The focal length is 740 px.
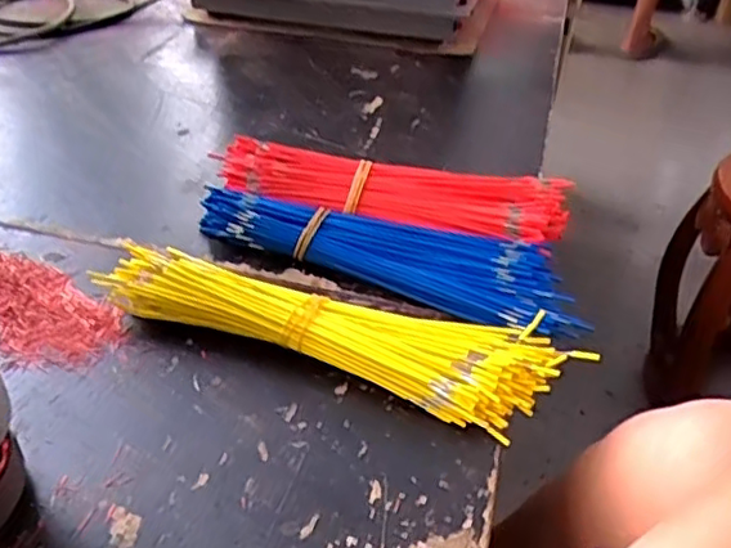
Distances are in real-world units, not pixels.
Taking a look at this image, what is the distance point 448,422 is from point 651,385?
2.757 ft

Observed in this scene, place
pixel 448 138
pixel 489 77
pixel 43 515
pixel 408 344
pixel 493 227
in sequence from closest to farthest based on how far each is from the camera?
1. pixel 43 515
2. pixel 408 344
3. pixel 493 227
4. pixel 448 138
5. pixel 489 77

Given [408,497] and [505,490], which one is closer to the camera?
[408,497]

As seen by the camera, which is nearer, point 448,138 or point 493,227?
point 493,227

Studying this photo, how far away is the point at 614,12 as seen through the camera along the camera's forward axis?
8.385 ft

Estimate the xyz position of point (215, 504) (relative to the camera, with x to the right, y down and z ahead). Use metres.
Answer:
(-0.072, 0.111, 0.358)

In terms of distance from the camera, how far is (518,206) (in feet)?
1.737

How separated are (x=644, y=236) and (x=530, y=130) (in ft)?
3.109

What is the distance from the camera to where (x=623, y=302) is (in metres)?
1.376

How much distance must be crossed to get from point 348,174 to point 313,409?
0.685 ft

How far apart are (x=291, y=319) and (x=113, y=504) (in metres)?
0.135

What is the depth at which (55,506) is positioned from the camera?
355 millimetres

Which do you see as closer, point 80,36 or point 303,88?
point 303,88

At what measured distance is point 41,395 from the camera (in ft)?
1.338

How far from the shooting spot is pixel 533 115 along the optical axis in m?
0.743

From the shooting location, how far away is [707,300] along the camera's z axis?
1.016 meters

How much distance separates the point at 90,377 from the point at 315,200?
0.199 metres

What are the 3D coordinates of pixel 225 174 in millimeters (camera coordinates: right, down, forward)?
(-104, -74, 555)

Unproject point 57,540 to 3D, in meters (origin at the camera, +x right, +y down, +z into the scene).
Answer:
(-0.141, 0.122, 0.341)

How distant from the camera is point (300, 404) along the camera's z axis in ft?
1.338

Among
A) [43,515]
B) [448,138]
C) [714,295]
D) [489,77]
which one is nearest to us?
[43,515]

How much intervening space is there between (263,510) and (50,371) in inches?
6.20

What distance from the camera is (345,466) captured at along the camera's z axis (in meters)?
0.376
